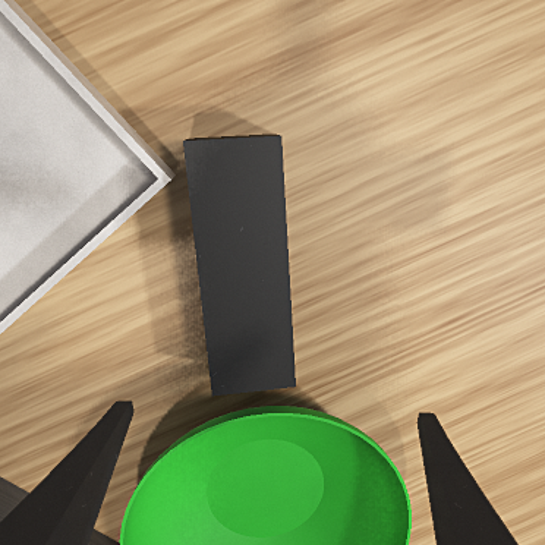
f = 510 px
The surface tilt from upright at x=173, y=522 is 57°.
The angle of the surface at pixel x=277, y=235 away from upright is 90°.
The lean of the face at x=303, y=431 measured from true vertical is 60°.
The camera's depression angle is 73°.
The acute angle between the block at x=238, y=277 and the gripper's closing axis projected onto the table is 86°.
